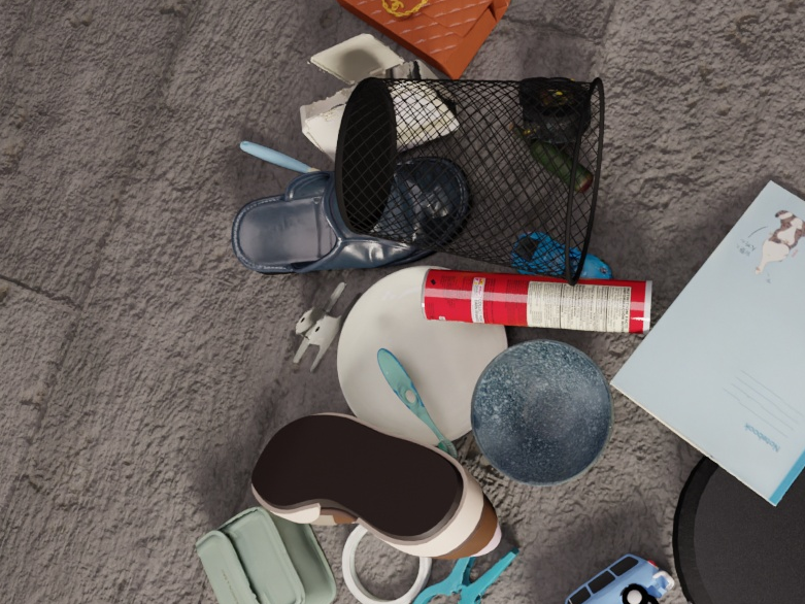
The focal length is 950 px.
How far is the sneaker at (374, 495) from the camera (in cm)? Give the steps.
Edges: (254, 464), (500, 531)
Actual span across the view ≈ 24.9 cm
Span in the image = sqrt((500 - 254)^2 + (531 - 464)^2) = 255 px
Distance from the camera = focal length * actual span / span in the image = 950 * 24.9 / 255 = 92.8 cm
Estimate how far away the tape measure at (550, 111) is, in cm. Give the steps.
Edges: (521, 111), (591, 111)
Actual span across the view ≈ 7.0 cm
Span in the image = 591 - 521 = 70 px
Distance from the camera = focal length * actual span / span in the image = 950 * 7.0 / 70 = 95.0 cm
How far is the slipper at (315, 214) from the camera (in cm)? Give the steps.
Edges: (230, 235), (469, 205)
Actual span across the view ≈ 24.6 cm
Span in the image = sqrt((469 - 230)^2 + (235 - 205)^2) = 241 px
Distance from the camera = focal length * actual span / span in the image = 950 * 24.6 / 241 = 97.0 cm
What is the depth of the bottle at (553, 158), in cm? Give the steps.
Edges: (512, 128), (591, 186)
Actual span across the view ≈ 9.9 cm
Span in the image = sqrt((591 - 512)^2 + (186 - 128)^2) = 98 px
Distance from the camera = focal length * actual span / span in the image = 950 * 9.9 / 98 = 96.0 cm
